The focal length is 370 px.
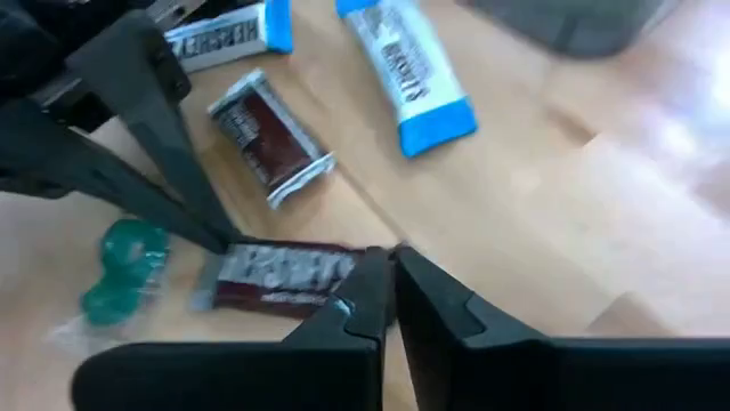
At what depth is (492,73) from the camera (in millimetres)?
167

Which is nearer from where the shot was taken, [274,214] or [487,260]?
[487,260]

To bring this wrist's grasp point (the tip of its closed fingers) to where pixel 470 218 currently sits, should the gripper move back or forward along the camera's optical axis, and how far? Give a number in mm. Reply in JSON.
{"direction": "forward", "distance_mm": 30}

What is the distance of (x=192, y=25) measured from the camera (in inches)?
7.72

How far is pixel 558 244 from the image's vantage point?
0.426ft

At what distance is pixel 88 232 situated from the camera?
0.532ft

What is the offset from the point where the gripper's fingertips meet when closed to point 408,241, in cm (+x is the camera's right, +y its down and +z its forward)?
(0.6, -0.4, 2.9)

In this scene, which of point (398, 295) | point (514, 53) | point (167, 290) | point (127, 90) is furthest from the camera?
point (514, 53)

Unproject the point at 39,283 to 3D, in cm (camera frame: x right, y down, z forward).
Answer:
(-13.6, 3.4, 15.4)

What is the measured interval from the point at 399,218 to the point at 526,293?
0.168 feet

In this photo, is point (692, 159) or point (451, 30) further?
point (451, 30)

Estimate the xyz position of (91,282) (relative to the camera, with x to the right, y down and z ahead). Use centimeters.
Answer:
(-11.1, 3.3, 15.1)

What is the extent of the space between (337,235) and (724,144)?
14.8cm

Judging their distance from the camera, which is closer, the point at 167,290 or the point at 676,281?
the point at 676,281

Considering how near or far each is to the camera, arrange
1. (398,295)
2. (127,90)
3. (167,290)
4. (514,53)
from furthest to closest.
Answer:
(514,53) → (167,290) → (127,90) → (398,295)

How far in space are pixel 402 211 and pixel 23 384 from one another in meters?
0.154

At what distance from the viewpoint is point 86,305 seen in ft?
0.447

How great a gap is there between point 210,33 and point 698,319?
0.234 m

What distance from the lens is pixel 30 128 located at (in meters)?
0.110

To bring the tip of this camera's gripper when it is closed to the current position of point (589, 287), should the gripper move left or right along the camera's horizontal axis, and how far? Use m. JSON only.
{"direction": "right", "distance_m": 0.064}

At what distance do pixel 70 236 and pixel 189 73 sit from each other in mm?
98

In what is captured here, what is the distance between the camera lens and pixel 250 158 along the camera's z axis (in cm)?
15.6

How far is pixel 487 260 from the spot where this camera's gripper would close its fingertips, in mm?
40

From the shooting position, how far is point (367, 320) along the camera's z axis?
0.064 metres

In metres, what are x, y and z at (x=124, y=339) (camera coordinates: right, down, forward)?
(-0.089, 0.052, 0.138)

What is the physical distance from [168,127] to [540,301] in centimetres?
13.8

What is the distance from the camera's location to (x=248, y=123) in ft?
0.535
